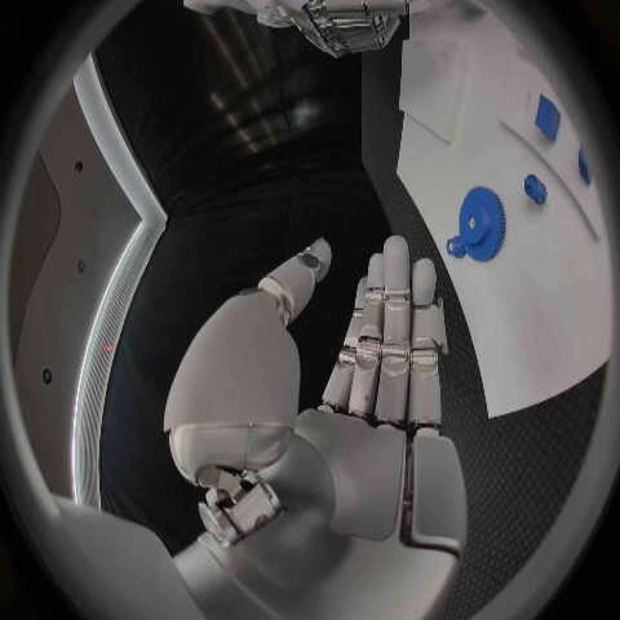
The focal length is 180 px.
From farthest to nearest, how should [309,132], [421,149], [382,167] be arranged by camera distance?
[309,132], [382,167], [421,149]

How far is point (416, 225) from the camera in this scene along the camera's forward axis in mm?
247

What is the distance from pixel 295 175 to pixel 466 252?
90.8 centimetres

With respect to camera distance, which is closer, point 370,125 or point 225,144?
point 370,125

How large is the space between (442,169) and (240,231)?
82.7 cm

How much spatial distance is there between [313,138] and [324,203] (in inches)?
11.38

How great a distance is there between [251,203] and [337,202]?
0.450 m

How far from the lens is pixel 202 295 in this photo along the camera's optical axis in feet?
2.405

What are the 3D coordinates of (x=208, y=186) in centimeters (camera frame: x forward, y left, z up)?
(91.7, 66.8, 64.2)

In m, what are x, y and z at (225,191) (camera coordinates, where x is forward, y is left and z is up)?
(0.917, 0.534, 0.586)

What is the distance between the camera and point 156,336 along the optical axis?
735 mm

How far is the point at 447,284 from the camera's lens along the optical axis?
0.193 m

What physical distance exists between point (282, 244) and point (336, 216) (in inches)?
9.68

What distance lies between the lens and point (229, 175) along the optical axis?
0.866 meters

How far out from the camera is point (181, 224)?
984mm

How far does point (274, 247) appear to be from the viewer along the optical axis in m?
0.720

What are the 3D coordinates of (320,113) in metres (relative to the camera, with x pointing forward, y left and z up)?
(0.605, -0.037, 0.712)

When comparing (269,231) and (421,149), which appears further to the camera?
(269,231)

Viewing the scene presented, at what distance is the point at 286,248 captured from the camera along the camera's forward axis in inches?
27.84

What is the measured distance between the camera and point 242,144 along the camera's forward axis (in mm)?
711

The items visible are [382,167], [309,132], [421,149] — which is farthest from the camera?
[309,132]

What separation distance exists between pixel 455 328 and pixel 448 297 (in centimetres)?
3.4
